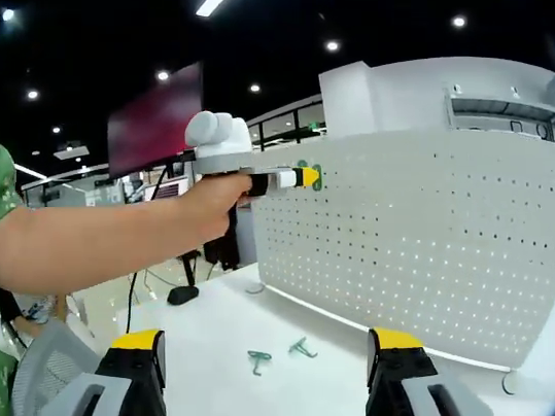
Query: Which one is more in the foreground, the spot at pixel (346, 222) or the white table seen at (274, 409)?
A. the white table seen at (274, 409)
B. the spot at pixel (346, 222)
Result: A
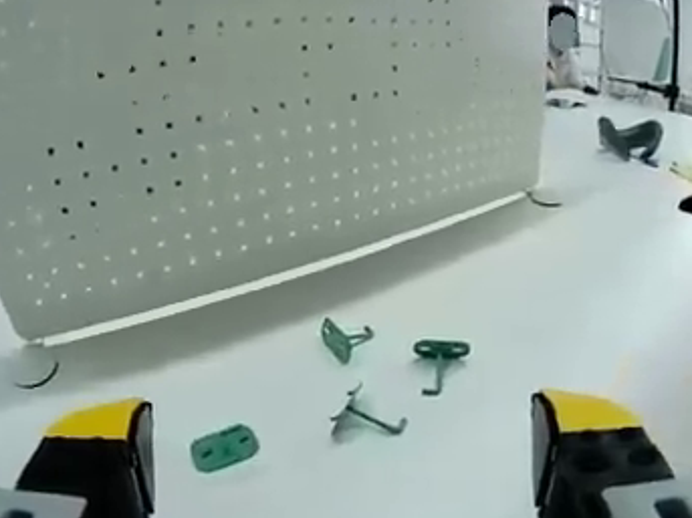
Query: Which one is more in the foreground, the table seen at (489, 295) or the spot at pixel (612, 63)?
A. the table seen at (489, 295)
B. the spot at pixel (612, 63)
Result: A
